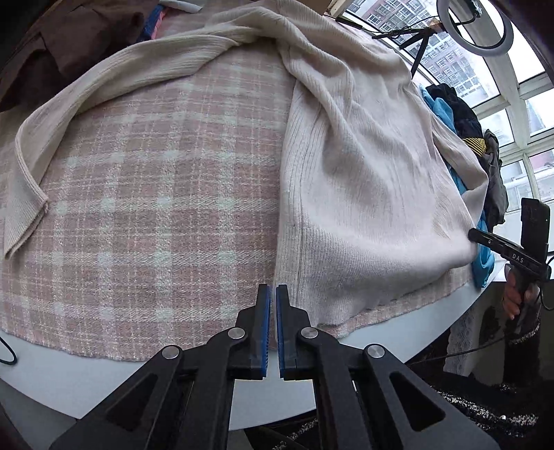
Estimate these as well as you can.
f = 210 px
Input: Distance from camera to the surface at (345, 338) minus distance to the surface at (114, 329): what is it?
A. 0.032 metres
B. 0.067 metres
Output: B
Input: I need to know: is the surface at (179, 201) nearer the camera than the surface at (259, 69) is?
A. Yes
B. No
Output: A
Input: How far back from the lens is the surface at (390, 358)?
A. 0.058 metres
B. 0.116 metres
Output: A
